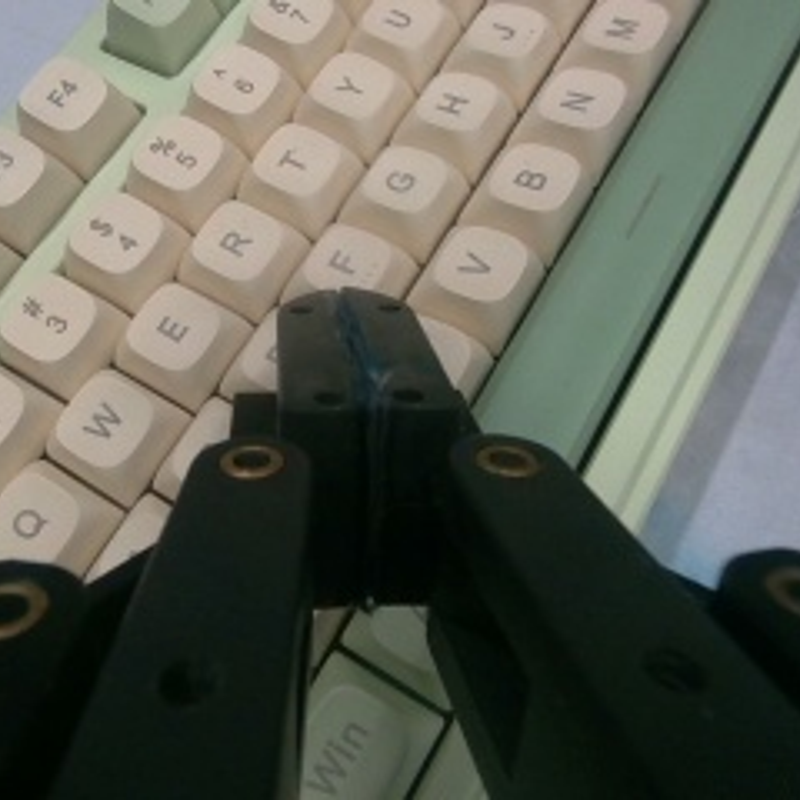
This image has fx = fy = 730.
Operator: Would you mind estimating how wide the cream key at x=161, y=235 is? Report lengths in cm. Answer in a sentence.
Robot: To fit around the cream key at x=161, y=235, the fingers should spread 1.7 cm.
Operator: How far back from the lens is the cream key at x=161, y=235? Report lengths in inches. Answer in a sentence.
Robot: The estimated depth of the cream key at x=161, y=235 from the camera is 4.9 in.
